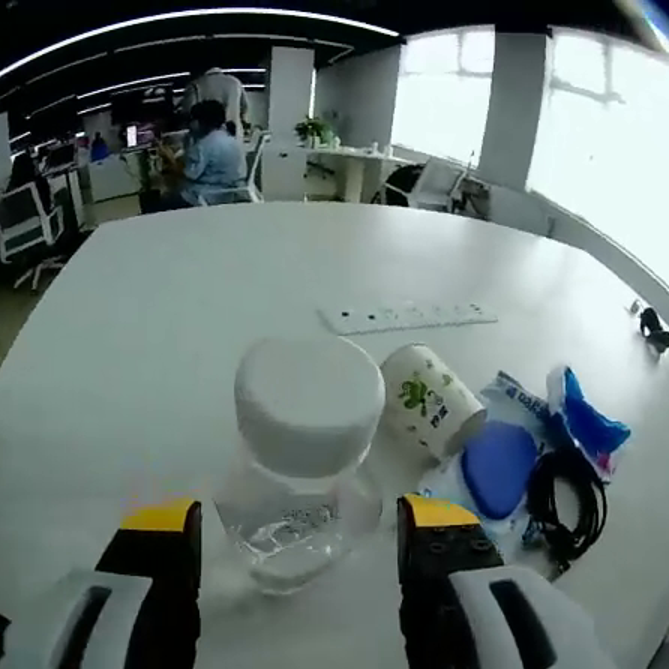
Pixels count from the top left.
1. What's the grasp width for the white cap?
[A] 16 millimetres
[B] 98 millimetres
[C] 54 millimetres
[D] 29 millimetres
D
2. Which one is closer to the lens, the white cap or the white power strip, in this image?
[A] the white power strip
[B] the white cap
B
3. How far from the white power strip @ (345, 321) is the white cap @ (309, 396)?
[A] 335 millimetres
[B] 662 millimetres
A
